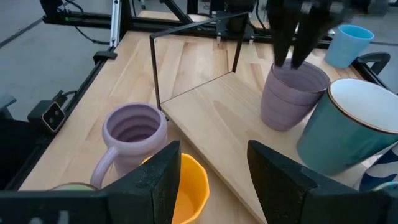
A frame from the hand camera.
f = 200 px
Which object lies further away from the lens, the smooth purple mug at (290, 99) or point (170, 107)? Point (170, 107) is more distant.
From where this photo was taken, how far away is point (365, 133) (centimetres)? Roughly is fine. That's 23cm.
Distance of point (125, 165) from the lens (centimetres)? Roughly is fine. Approximately 27cm.
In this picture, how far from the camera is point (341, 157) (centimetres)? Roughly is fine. About 27cm from the camera.
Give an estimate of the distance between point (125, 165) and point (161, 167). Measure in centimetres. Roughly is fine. Around 22cm, point to point.
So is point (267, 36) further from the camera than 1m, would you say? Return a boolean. False
